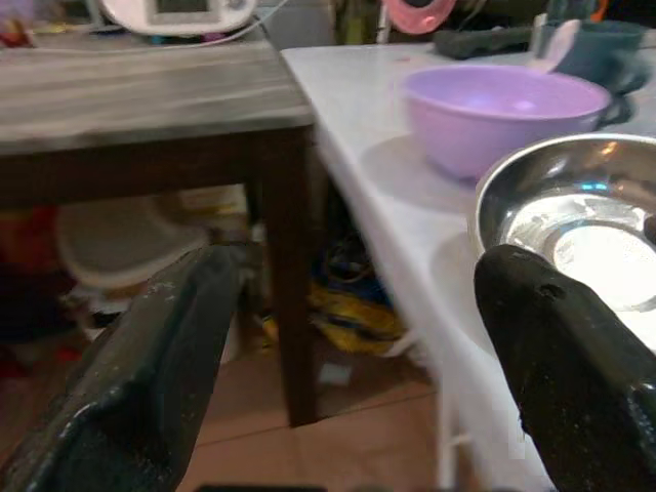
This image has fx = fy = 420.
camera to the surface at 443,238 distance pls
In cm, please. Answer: 25.4
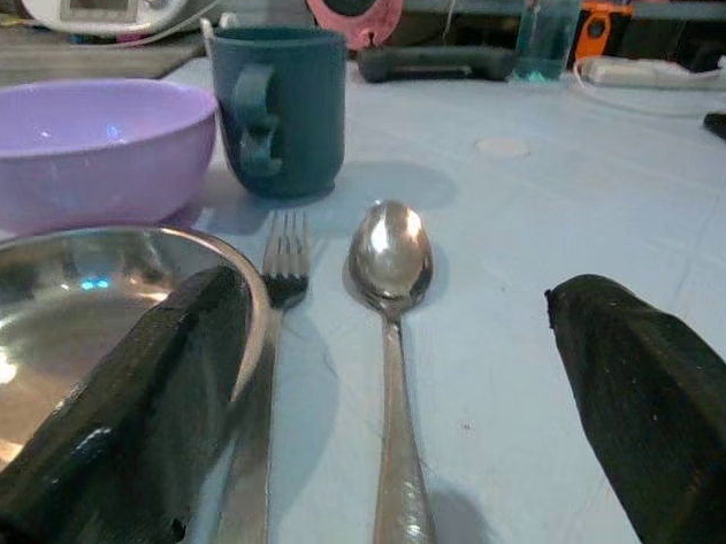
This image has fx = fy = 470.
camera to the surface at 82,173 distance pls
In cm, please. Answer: 18.8
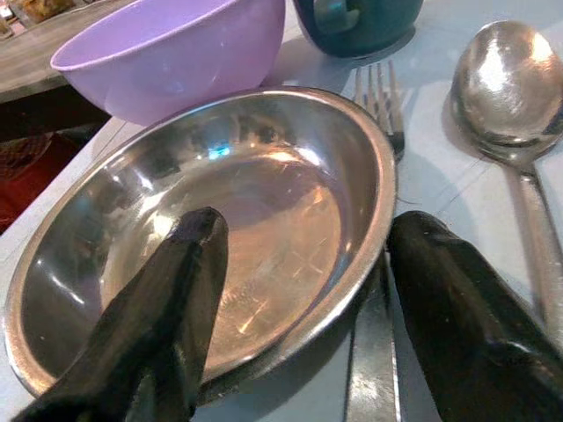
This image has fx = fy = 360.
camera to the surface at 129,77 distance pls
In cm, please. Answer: 16.3
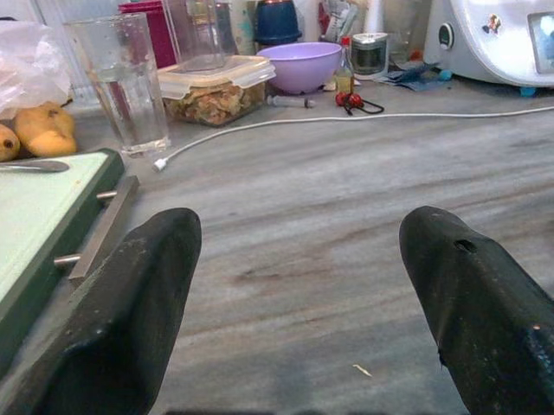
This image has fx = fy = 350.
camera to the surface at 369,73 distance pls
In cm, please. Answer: 59.0
